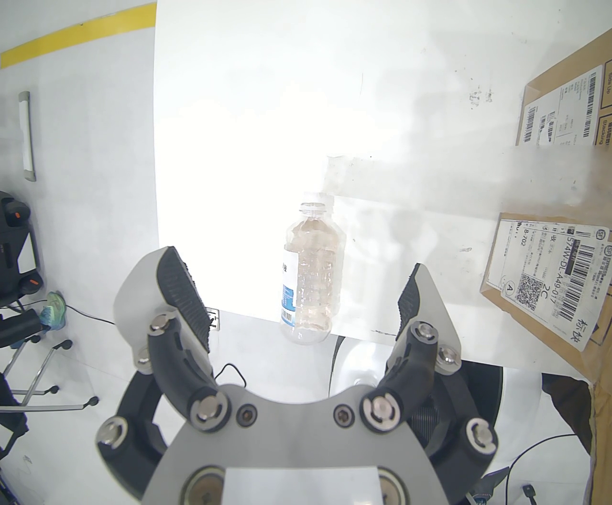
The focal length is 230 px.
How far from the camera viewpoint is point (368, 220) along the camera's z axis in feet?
0.927

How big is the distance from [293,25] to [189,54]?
0.141m

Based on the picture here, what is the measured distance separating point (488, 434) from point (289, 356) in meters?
1.046

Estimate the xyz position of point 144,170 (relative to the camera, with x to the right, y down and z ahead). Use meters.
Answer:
(-0.685, -0.374, 0.991)

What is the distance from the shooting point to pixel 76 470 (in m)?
1.834

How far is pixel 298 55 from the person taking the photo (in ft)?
0.841

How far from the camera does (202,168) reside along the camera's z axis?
1.030 ft

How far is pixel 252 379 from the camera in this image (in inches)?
43.19

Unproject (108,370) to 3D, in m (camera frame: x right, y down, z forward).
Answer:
(-1.196, 0.728, 1.371)

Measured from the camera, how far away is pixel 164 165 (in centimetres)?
32.6

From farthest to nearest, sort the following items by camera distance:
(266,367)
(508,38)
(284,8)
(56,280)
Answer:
1. (56,280)
2. (266,367)
3. (284,8)
4. (508,38)

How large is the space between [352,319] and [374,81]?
0.293 metres

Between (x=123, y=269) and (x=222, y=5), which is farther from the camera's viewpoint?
(x=123, y=269)

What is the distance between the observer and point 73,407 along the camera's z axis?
1.464 meters

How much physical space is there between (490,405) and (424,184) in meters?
0.679

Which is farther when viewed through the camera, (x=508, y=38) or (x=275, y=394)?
(x=275, y=394)

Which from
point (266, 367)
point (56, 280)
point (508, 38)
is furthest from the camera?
point (56, 280)

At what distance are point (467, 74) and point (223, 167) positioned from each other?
301 millimetres

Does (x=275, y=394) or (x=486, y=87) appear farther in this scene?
(x=275, y=394)

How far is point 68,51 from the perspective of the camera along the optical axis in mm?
933

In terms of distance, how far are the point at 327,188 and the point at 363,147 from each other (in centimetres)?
6.2

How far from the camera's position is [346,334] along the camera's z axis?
1.071 feet

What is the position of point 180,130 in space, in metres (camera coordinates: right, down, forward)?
(-0.164, -0.172, 0.309)
